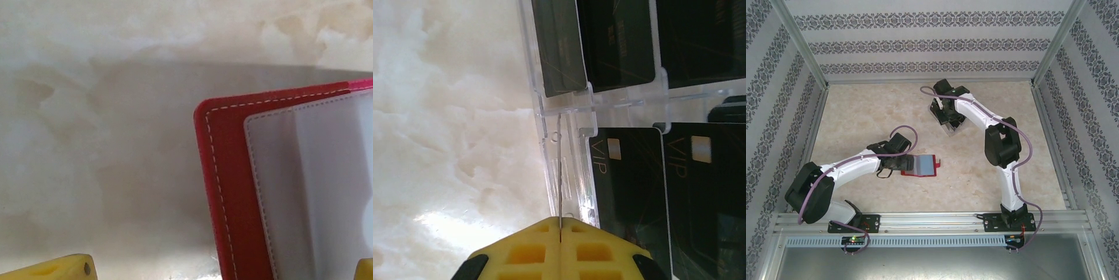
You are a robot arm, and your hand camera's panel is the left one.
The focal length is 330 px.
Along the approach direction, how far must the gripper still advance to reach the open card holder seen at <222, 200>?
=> 3.0 centimetres
